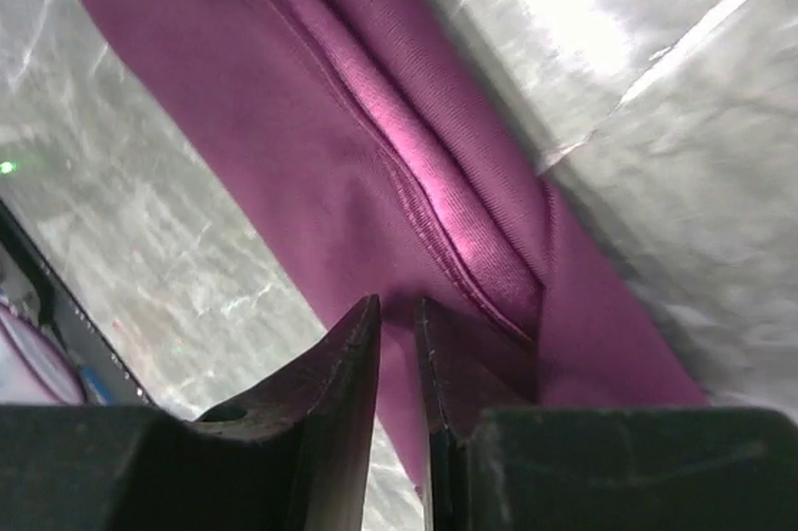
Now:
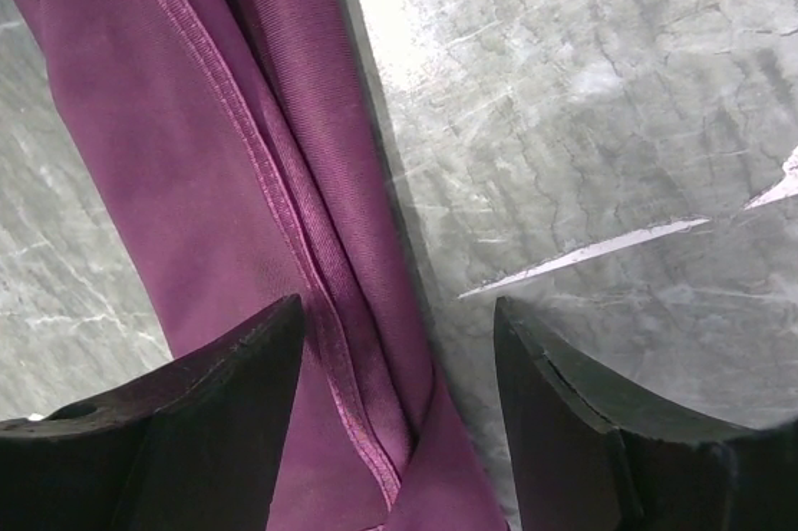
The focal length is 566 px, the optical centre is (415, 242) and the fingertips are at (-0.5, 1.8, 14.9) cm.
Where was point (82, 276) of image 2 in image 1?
[243, 247]
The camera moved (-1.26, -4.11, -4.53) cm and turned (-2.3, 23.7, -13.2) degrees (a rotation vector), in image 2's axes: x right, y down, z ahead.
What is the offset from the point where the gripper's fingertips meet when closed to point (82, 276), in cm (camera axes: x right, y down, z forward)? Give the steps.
In image 1: (243, 247)
Lens distortion: small
With the camera's turn undone = (243, 247) rotated by (2.3, -23.7, 13.2) degrees = (-61, 141)
Shift in x = -61 − 82 = -143 px
Pixels from centre = -61 − 415 = -476 px
Depth = (focal length × move right − pixels from centre × move ahead) ÷ shift = (566 × (-1.26) − (-476) × (-4.53)) ÷ (-143) = (-713.16 − 2156.28) ÷ (-143) = -2869.44 ÷ (-143) = 20.1 cm
Right of the camera ≈ -12.0 cm
Down from the camera ≈ 1.2 cm
Offset = (right, down, depth) − fingertips = (-12.0, 1.2, 20.1) − (-0.5, 1.8, 14.9) = (-11.5, -0.6, 5.2) cm
If I closed now, would that point be between the fingertips? no
